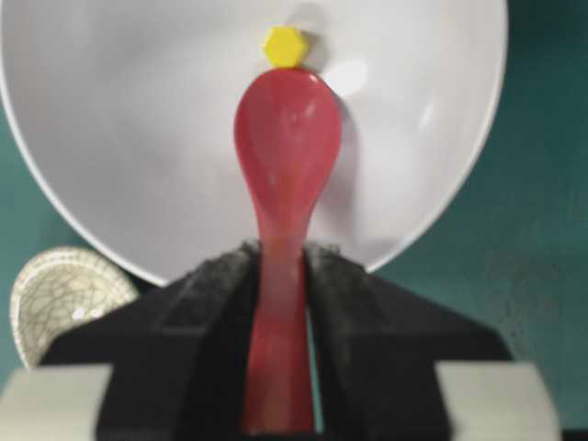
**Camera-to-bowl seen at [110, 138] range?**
21 centimeters.

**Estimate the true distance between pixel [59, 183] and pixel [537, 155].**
18 centimeters.

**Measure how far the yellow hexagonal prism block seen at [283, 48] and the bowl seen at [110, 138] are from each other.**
7 centimeters.

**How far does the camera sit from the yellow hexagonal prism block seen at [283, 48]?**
21 centimeters.

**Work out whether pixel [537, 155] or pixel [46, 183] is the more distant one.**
Pixel [537, 155].

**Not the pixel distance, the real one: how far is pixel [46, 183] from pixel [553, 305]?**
20 centimeters.

